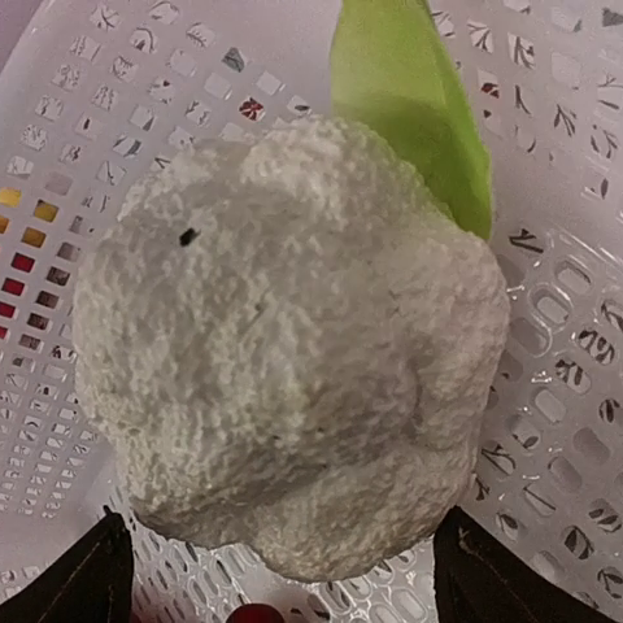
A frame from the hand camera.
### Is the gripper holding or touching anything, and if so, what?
It looks like a cauliflower

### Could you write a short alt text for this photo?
Cauliflower with a green leaf in a white basket

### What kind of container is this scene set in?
A white plastic basket with holes

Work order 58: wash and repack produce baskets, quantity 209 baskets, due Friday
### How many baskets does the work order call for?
The work order calls for 209 baskets.

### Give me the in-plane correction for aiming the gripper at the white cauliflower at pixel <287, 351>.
Right 0.1 centimetres and up 5.1 centimetres

